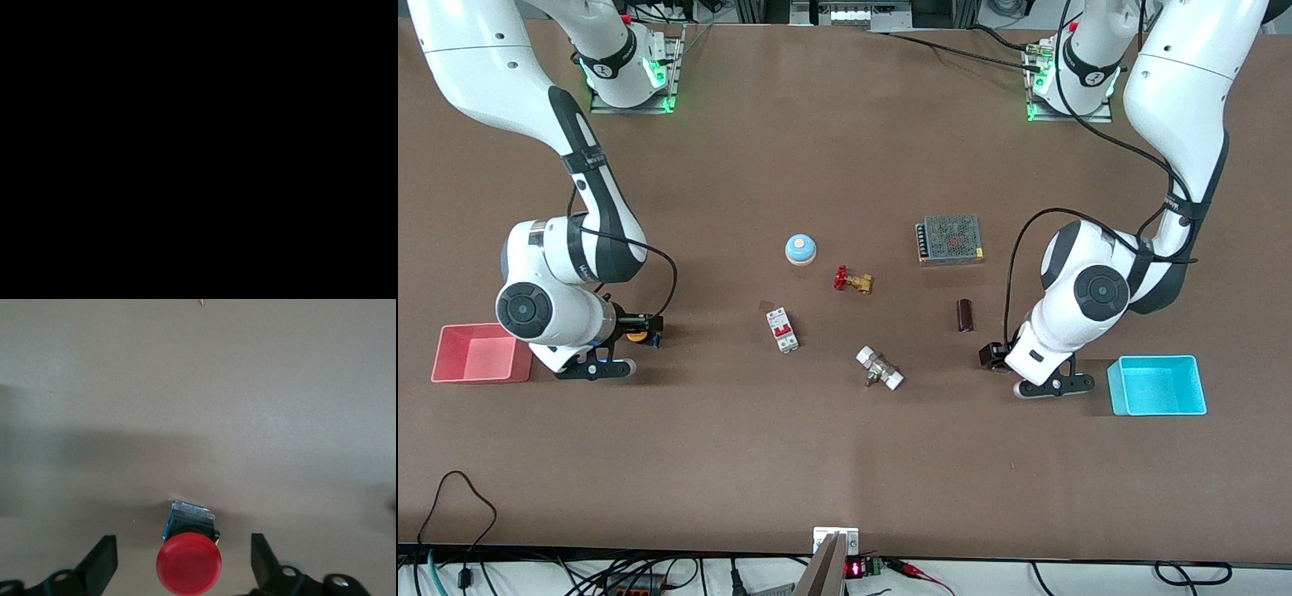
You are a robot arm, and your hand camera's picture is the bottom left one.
**Question:** If I'm looking through this camera, how far away is the red button located at (189, 564) in mm? Tell me briefly.
**Answer:** The red button located at (189, 564) is at a depth of 135 millimetres.

**Question:** Depth of pixel (188, 394) from the viewer in mm? Tell me briefly.
**Answer:** The camera sees pixel (188, 394) at a depth of 204 millimetres.

**Question:** What's the camera's distance to pixel (195, 332) in mm? Tell me briefly.
**Answer:** From the viewpoint of this photo, pixel (195, 332) is 200 millimetres away.

